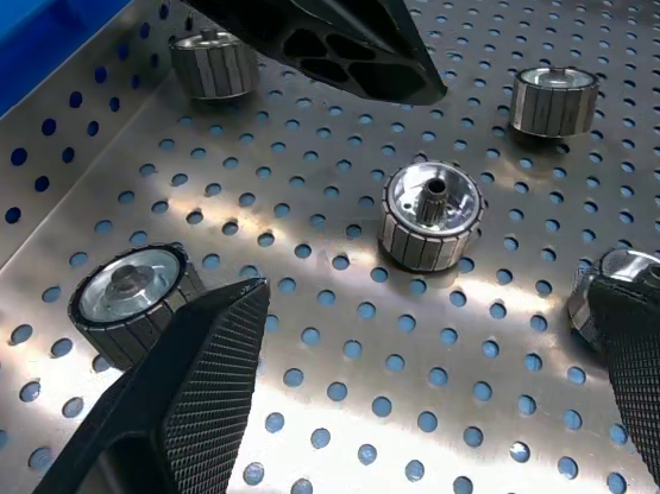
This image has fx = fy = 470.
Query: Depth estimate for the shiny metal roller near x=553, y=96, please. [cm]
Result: I'd estimate 20.3 cm.
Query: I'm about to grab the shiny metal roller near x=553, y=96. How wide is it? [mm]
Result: That'd be about 35 mm.
